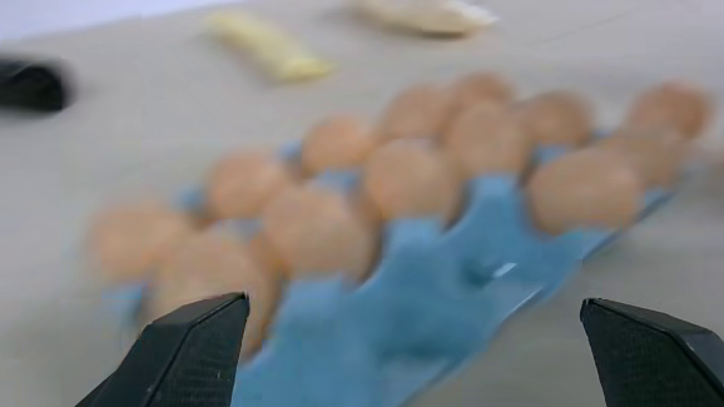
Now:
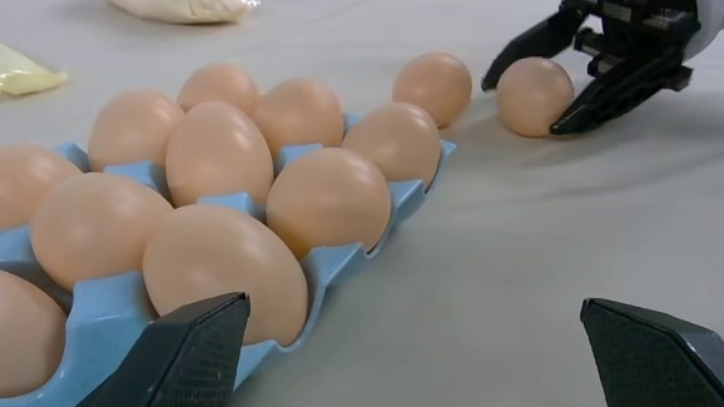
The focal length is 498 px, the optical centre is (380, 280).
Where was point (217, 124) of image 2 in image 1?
[494, 118]
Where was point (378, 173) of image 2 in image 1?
[634, 178]
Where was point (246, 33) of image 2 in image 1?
[477, 46]
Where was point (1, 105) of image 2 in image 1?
[281, 86]
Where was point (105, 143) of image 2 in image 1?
[395, 122]
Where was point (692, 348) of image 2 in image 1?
on the gripper
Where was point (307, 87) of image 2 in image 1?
[566, 97]
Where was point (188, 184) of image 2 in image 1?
[462, 163]
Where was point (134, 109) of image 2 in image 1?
[422, 98]
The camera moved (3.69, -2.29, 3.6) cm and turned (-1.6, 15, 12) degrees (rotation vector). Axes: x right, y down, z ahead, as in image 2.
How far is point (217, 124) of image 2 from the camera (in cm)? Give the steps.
Same point in image 1: (494, 118)
Lens distortion: small
Corrected for the turn = (494, 118) rotated by (1.6, -15, -12) degrees = (326, 99)
Parallax in x = 326 - 217 = 109 px
Pixels from centre = 326 - 380 = -54 px
Depth = (focal length * move right - pixels from centre * move ahead) / parallax = (498 * 3.69 - (-54) * 3.6) / 109 = (1837.62 - (-194.4)) / 109 = 2032.02 / 109 = 18.6 cm
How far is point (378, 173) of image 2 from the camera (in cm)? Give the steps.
Same point in image 1: (634, 178)
Lens distortion: small
Corrected for the turn = (634, 178) rotated by (1.6, -15, -12) degrees = (463, 139)
Parallax in x = 463 - 378 = 85 px
Pixels from centre = 463 - 380 = 83 px
Depth = (focal length * move right - pixels from centre * move ahead) / parallax = (498 * 3.69 - 83 * 3.6) / 85 = (1837.62 - 298.8) / 85 = 1538.82 / 85 = 18.1 cm
